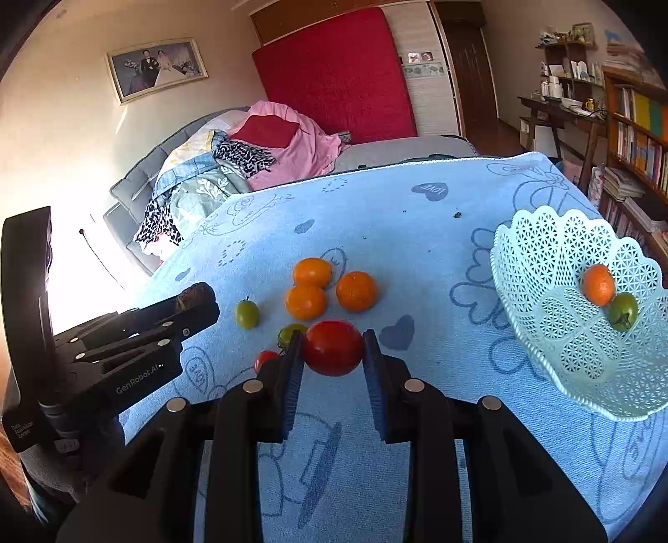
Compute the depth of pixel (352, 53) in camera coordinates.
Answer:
2123 mm
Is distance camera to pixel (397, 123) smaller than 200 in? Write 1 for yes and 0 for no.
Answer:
1
